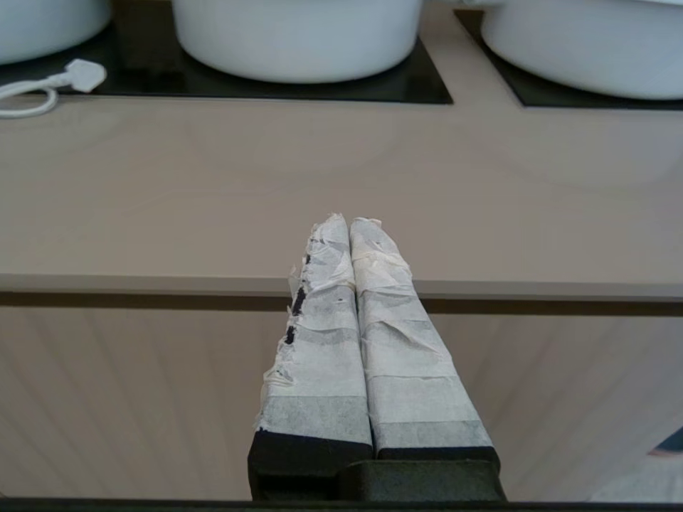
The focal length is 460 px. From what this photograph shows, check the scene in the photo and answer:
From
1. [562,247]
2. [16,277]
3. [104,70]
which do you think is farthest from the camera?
[104,70]

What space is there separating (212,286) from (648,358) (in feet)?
1.207

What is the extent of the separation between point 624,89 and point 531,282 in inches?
13.36

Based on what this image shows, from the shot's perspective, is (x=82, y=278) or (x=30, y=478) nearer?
(x=82, y=278)

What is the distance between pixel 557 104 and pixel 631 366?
0.295 metres

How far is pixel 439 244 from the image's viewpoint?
1.193ft

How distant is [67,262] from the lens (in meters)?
0.322

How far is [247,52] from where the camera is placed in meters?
0.502

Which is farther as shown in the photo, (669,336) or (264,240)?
(669,336)

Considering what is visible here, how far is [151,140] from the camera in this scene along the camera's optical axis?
17.11 inches

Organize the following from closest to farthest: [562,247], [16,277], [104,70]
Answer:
[16,277] < [562,247] < [104,70]

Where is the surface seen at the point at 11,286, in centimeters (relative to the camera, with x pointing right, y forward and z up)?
(-23.8, 31.8, -2.2)

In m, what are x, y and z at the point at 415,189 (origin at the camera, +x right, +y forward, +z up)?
(0.064, 0.412, 0.058)

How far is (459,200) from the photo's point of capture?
0.405m

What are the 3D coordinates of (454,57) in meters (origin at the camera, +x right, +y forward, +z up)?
(0.146, 0.623, 0.261)

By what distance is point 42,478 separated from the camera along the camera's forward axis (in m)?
0.541

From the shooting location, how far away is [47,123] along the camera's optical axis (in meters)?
0.445

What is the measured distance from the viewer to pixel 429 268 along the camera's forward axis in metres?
0.345

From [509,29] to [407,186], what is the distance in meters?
0.322

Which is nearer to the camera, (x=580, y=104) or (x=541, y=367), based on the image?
(x=541, y=367)

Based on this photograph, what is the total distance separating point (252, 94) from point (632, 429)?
537 millimetres

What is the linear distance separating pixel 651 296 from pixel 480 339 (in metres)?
0.129

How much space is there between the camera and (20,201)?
36.2 centimetres
